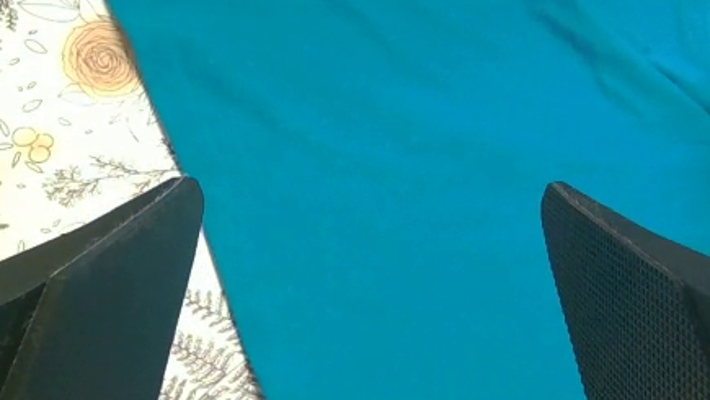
By how much should the gripper move forward to bring its tips level with the teal cloth @ column 408, row 10 (m)?
=> Roughly 0.227 metres.
how far is the teal cloth @ column 408, row 10 off the gripper centerline, left or right (m)?
=> 0.023 metres to the right, more or less.
